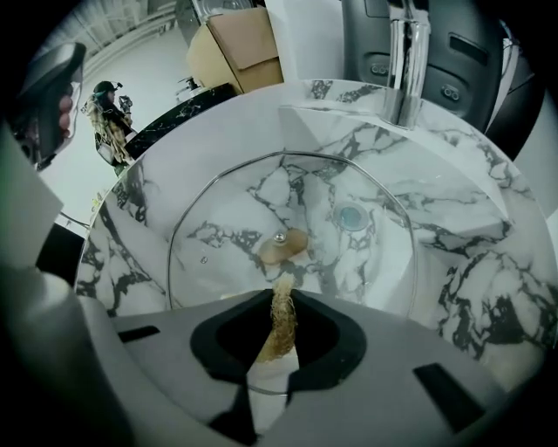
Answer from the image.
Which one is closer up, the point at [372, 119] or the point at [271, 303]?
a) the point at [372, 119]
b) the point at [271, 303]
b)
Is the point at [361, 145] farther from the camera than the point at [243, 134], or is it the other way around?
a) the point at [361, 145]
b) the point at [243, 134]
b)
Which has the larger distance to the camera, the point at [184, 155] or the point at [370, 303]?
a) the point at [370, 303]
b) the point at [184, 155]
b)
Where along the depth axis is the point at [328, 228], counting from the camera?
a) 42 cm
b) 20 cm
b)
